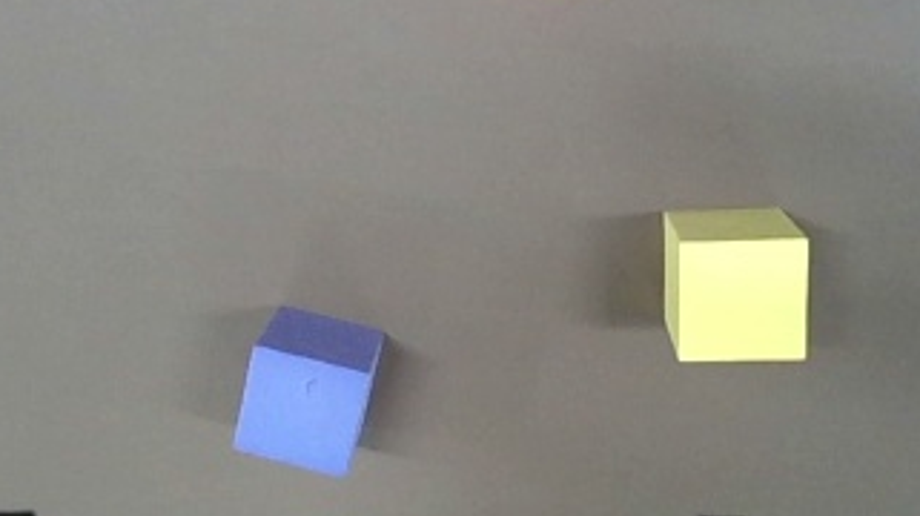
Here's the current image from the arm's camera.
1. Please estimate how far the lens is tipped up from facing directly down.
17°
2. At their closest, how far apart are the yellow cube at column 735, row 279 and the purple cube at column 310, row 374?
146 mm
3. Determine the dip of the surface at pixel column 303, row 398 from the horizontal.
0°
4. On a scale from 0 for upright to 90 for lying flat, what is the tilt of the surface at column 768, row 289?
90°
